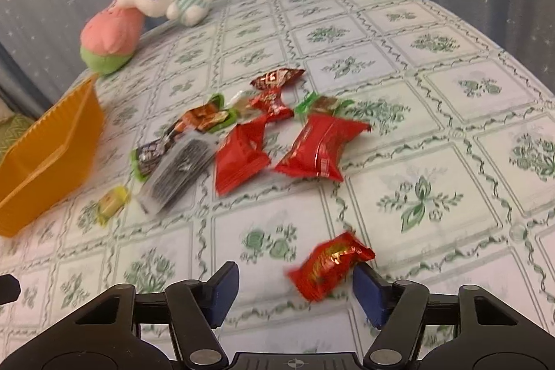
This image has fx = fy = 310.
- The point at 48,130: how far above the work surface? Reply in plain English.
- Its height is 1.7 inches.
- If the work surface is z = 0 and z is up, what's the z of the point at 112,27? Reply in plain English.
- It's 3.9 inches up.
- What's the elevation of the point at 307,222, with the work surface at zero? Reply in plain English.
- Its height is 0.0 inches.
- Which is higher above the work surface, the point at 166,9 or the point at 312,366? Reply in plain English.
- The point at 312,366 is higher.
